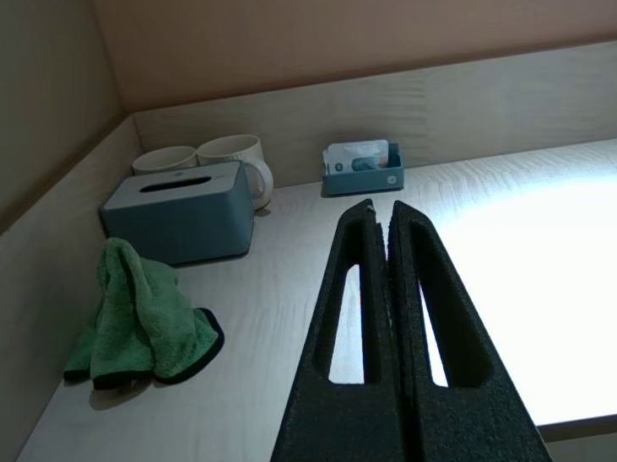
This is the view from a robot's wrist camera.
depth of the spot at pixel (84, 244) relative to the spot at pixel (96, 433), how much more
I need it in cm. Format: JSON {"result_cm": 15.6}
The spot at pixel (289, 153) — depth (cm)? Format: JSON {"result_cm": 84.2}
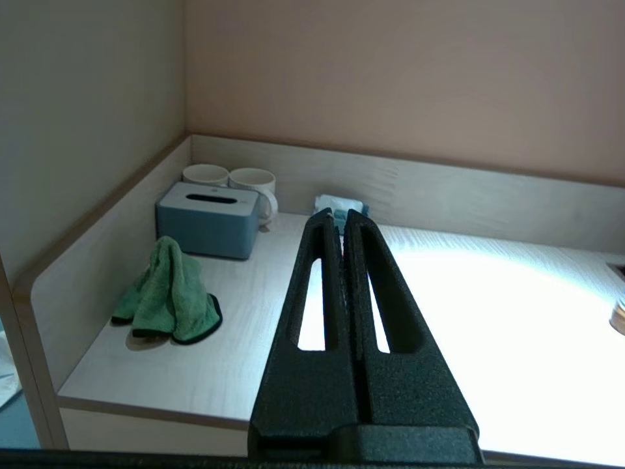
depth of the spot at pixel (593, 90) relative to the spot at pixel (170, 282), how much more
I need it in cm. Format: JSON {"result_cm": 25.0}
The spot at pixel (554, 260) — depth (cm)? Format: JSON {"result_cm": 88.4}
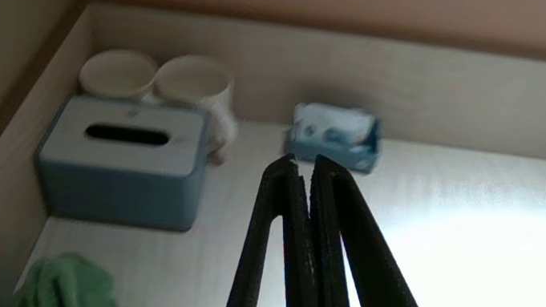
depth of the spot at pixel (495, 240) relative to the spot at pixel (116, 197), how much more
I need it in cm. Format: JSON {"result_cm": 9.0}
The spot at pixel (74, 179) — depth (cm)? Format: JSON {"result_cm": 52.7}
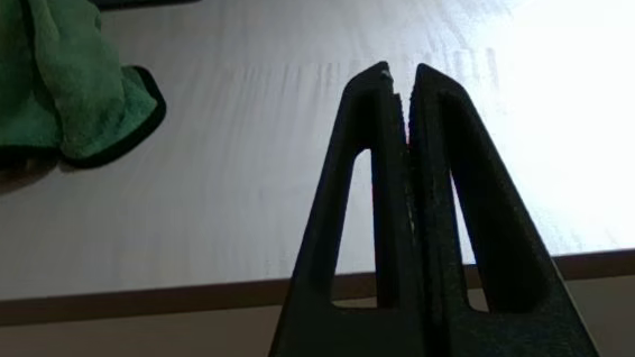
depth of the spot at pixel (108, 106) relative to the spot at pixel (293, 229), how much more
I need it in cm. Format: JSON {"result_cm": 6.4}
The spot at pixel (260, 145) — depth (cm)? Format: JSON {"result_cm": 45.3}
